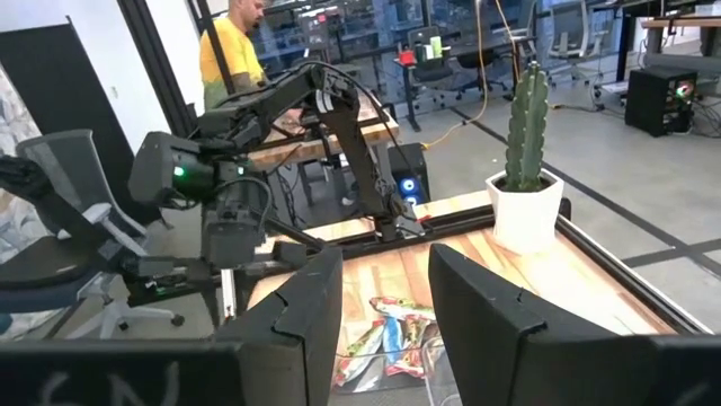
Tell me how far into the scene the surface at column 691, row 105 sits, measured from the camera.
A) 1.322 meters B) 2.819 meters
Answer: B
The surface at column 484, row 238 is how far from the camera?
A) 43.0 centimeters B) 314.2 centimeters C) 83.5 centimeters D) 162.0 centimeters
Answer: C
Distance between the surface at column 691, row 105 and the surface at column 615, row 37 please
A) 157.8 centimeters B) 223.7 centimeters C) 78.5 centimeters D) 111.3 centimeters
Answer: A
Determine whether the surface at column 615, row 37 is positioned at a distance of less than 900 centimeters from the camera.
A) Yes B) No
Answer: A
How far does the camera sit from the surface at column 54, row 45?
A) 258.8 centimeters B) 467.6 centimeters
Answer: A
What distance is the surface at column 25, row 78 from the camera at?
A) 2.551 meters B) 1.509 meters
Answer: A
